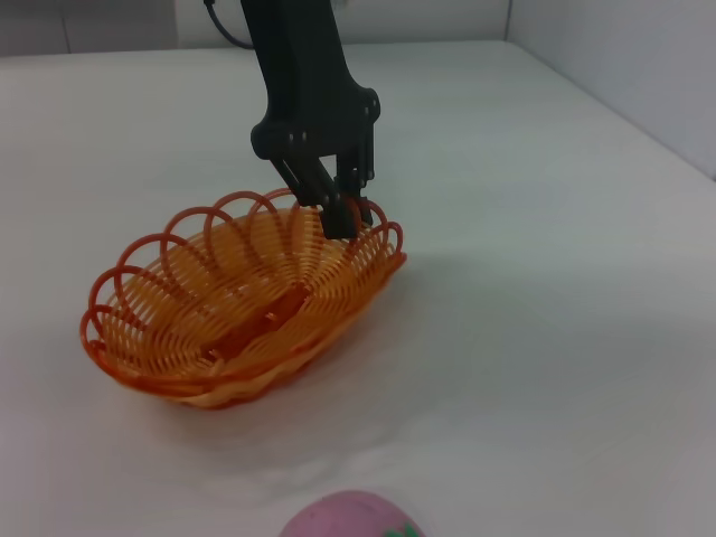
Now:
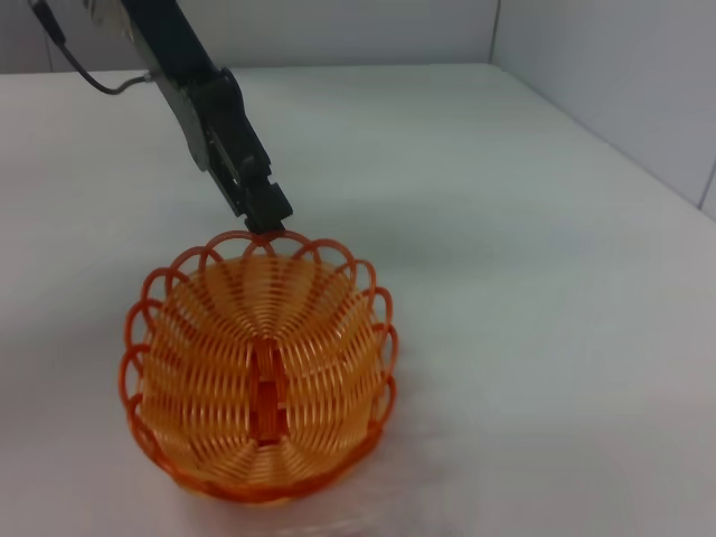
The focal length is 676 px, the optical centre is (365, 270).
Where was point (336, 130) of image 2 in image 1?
hidden
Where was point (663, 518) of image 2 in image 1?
[664, 467]
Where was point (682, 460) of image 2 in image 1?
[685, 413]
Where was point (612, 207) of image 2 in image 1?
[621, 174]
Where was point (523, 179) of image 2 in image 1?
[532, 148]
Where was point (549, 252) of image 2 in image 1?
[557, 217]
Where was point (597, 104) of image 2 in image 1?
[608, 73]
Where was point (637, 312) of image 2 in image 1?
[643, 274]
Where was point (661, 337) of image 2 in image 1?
[667, 298]
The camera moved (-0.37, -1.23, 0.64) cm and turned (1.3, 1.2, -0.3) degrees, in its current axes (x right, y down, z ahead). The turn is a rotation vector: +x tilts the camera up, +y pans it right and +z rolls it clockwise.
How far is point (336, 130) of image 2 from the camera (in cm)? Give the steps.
In image 1: hidden, so can't triangulate
Depth by eye ≈ 62.2 cm
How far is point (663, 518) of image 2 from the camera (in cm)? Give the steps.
In image 1: (664, 467)
Lens distortion: small
Without the rotation = (664, 467) rotated by (-1.3, -1.2, 0.3) degrees = (648, 483)
Disparity in y = 483 - 518 = -35 px
Pixels from centre = 483 - 270 = 213 px
Depth = (focal length * move down - pixels from centre * move ahead) / disparity = (676 * (-1.23) - 213 * 0.64) / (-35) = (-831.48 - 136.32) / (-35) = -967.8 / (-35) = 27.7 cm
